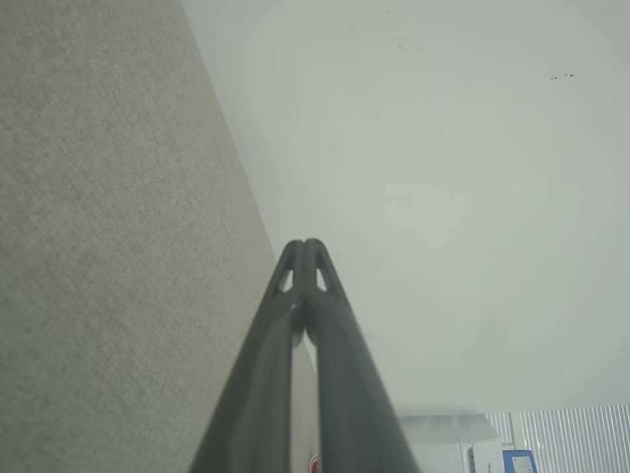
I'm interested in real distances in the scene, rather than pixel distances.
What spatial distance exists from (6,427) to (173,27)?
31.8 cm

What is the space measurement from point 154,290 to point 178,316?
0.031 m

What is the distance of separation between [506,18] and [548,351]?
0.850 meters

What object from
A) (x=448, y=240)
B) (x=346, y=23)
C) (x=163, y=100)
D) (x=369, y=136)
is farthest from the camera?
(x=448, y=240)

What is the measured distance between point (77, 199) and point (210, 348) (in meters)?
0.162

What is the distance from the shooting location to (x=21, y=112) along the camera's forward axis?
0.464 ft

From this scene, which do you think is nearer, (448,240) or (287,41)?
(287,41)

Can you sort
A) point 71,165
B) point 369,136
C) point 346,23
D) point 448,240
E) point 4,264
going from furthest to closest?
point 448,240
point 369,136
point 346,23
point 71,165
point 4,264

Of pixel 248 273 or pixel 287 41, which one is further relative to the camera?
pixel 287 41

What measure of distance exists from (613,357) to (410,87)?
942 mm

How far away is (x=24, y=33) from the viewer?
145mm

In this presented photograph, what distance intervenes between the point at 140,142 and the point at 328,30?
38.7cm

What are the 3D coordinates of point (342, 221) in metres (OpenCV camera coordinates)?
(0.058, -0.035, 0.696)

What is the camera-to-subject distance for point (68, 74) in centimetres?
16.8

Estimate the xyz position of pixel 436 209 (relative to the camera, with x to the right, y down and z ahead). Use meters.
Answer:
(0.250, -0.057, 0.666)

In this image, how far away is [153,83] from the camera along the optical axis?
0.242m

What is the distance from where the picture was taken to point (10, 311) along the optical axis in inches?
5.19

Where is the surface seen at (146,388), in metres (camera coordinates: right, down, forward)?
(-0.105, 0.094, 0.202)

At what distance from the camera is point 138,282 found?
0.669 feet

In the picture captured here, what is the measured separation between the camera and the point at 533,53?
47.8 centimetres

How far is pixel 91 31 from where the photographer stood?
7.34 inches

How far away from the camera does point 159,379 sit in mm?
213
